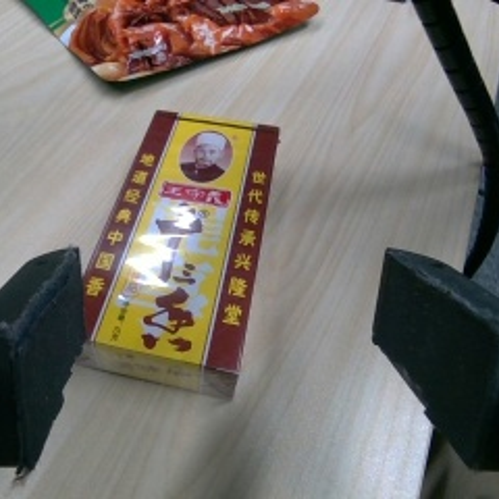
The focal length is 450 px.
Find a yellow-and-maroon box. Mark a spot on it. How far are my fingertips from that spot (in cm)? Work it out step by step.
Where the fingertips would meet: pixel (229, 279), depth: about 11.4 cm
Yellow-and-maroon box: pixel (173, 258), depth: about 16.2 cm
Ahead = object depth - fingertip depth = 16.2 - 11.4 = 4.8 cm
Right of the fingertips: about -1.6 cm
Down from the fingertips: about -0.4 cm
Total distance = sqrt(ahead^2 + right^2 + down^2) = sqrt(4.8^2 + (-1.6)^2 + (-0.4)^2) = 5.1 cm
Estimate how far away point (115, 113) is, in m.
0.249
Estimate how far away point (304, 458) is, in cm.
14.6
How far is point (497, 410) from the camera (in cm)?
6.7
